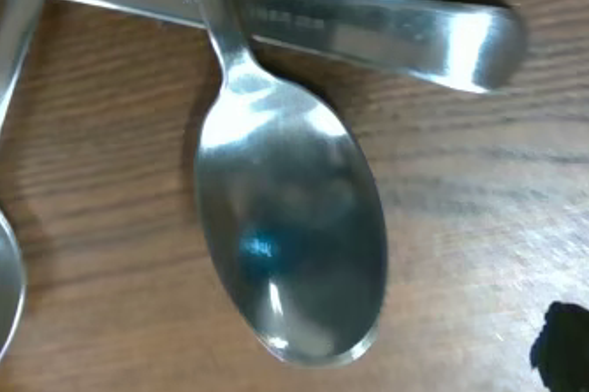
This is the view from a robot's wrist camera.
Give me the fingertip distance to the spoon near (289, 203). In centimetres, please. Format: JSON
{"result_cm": 3.8}
